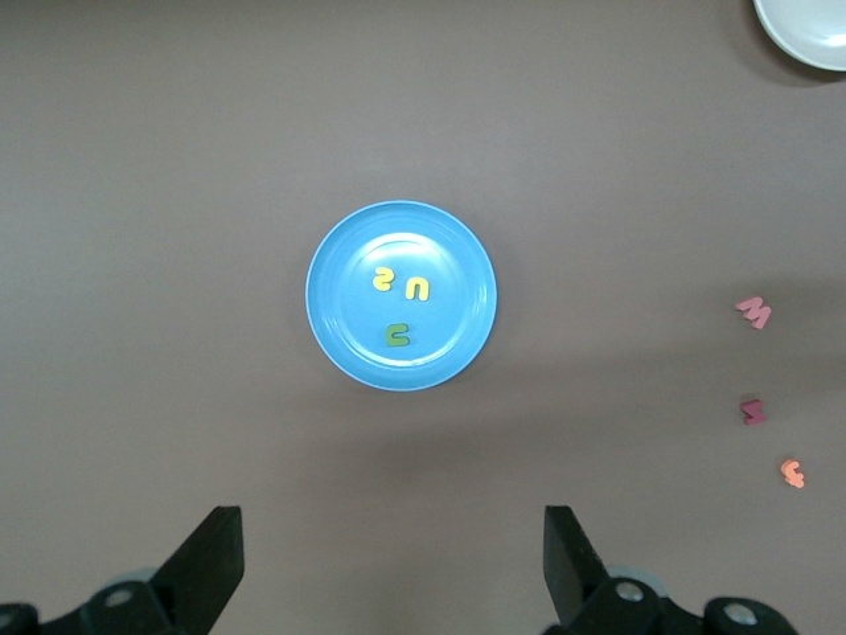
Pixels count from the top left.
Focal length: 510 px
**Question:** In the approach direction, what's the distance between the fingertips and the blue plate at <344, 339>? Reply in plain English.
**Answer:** Looking down the gripper's axis, the fingertips are behind the blue plate at <344, 339> by 387 mm.

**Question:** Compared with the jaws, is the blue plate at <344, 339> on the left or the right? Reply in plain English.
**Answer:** Compared with the jaws, the blue plate at <344, 339> is off to the left.

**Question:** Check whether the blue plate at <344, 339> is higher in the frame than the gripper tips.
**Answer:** Yes.

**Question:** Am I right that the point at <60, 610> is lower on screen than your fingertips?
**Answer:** Yes.

